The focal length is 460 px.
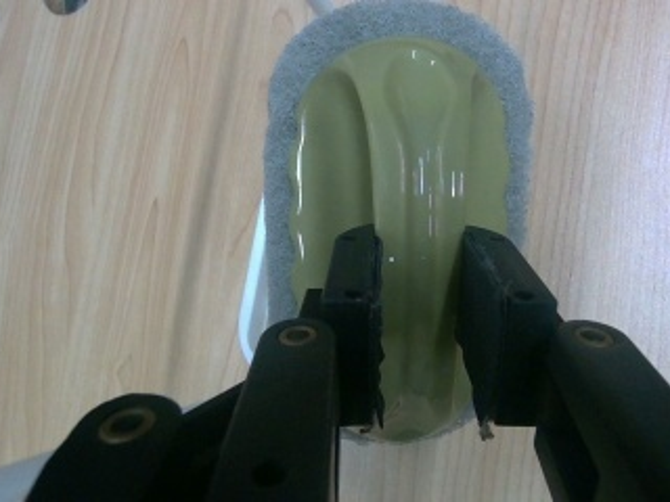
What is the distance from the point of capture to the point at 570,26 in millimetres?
197

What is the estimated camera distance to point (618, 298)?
0.594ft

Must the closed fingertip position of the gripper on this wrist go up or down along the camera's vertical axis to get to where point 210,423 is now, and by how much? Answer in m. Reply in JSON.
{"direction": "down", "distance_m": 0.018}

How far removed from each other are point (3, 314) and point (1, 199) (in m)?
0.08

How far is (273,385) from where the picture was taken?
6.3cm

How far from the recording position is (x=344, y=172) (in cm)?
11.0

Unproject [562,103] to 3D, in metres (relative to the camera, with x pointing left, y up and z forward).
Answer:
(-0.102, 0.067, 0.195)

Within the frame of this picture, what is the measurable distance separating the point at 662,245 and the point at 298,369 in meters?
0.18

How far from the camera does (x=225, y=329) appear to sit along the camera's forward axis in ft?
0.82

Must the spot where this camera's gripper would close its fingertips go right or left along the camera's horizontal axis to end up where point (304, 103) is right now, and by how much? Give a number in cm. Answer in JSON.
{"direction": "left", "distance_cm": 2.7}

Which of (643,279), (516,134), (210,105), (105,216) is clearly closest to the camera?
(516,134)

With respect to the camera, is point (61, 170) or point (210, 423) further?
point (61, 170)

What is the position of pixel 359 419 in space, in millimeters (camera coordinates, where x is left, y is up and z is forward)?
(-4, -30, 80)

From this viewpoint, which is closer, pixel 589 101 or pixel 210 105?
pixel 589 101

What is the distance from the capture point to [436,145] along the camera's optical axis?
3.82 inches

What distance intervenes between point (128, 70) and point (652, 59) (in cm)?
28.6

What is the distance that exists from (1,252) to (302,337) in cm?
32.5

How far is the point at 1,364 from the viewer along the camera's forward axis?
1.018ft

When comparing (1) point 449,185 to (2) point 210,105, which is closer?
(1) point 449,185

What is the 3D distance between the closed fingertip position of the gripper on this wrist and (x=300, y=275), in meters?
0.03

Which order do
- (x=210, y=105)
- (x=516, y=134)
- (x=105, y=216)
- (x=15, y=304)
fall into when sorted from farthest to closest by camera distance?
(x=15, y=304)
(x=105, y=216)
(x=210, y=105)
(x=516, y=134)

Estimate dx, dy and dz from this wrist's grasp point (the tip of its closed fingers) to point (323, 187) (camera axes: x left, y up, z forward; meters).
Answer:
(0.023, 0.023, 0.001)

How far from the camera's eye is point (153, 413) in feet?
0.21

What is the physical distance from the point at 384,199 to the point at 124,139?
0.791 feet

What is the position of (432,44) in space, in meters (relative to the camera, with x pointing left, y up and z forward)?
(-0.023, 0.048, 0.103)

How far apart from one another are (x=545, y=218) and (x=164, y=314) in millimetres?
208

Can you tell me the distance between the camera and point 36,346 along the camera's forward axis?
0.30m
